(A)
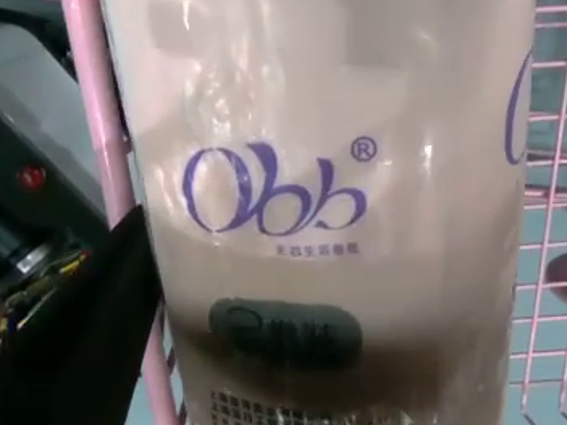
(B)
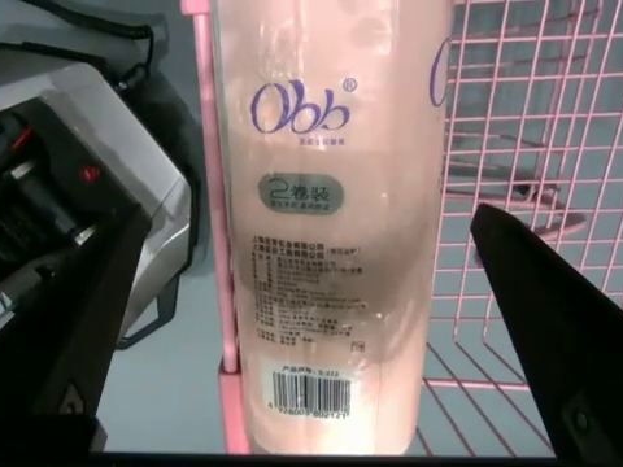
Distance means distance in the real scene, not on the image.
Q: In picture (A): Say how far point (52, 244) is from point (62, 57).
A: Best guess: 9.3 inches.
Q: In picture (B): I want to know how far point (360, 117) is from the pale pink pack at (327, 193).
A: Roughly 0.9 inches in a straight line.
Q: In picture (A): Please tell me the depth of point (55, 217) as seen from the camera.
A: Estimated at 27.0 inches.
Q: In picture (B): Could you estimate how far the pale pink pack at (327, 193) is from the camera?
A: I'd estimate 5.1 inches.
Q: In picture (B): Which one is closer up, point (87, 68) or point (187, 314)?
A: Point (87, 68).
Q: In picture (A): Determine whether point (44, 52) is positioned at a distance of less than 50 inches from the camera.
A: Yes
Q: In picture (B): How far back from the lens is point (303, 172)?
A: That's 5.0 inches.
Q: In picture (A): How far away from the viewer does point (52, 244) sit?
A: 27.9 inches, roughly.
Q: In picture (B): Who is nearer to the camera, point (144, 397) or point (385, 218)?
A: Point (385, 218) is closer.
